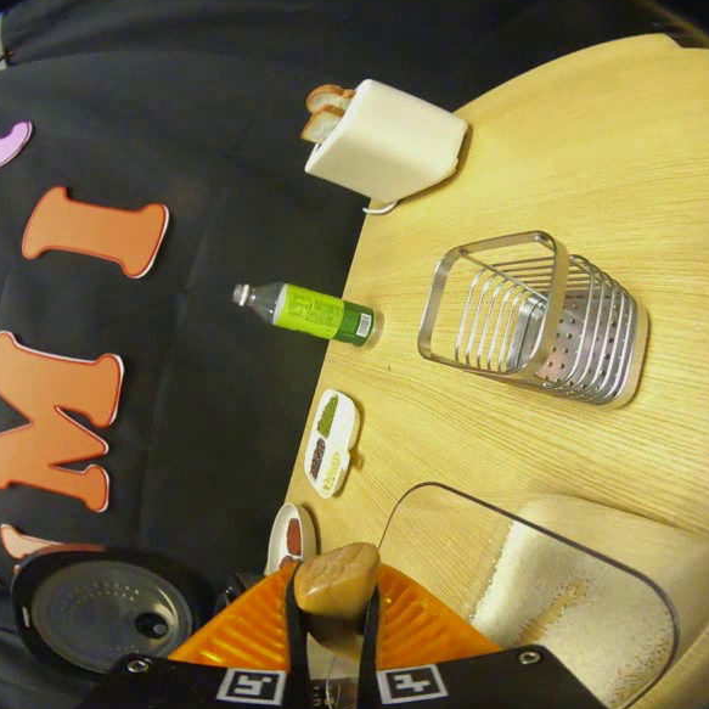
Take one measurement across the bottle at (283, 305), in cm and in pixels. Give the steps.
Real span: about 19.3 cm
Endpoints: (232, 292), (372, 329)
Span in pixels = sqrt((372 - 232)^2 + (329 - 292)^2) = 145 px
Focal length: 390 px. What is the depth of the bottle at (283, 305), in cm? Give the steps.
Distance = focal length * real span / span in pixels = 390 * 19.3 / 145 = 51.9 cm
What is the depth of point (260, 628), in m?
0.09
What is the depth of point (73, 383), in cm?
63.8
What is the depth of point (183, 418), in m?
0.73
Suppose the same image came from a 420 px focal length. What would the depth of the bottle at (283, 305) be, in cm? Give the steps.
Distance = focal length * real span / span in pixels = 420 * 19.3 / 145 = 55.9 cm
